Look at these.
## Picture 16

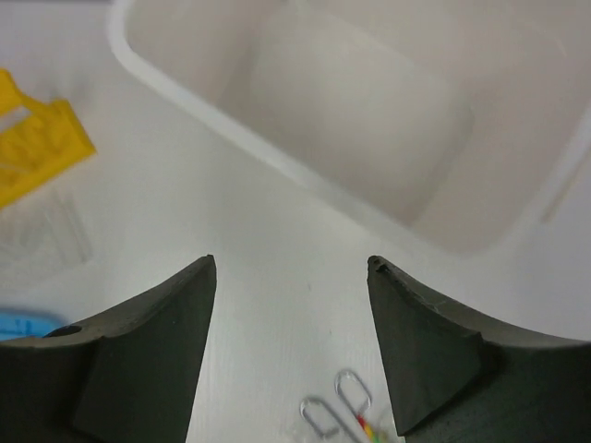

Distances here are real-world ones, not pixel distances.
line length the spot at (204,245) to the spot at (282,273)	96 mm
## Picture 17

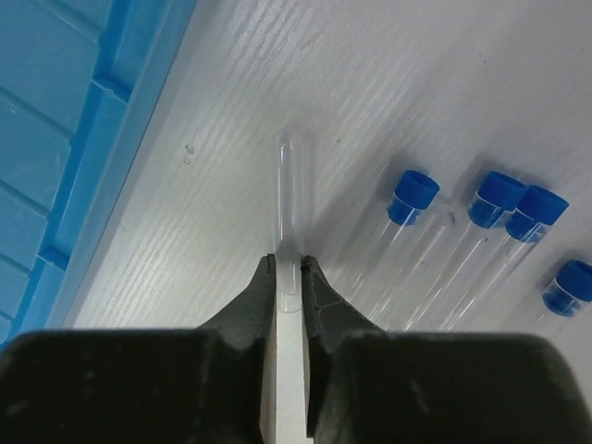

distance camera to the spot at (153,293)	179 mm
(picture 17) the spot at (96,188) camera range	148 mm
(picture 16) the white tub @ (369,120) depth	421 mm
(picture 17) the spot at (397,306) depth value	156 mm
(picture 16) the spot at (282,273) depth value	414 mm
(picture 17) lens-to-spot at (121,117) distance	132 mm
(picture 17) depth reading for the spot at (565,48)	104 mm
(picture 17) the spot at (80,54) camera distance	124 mm
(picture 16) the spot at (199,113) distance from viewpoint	246 mm
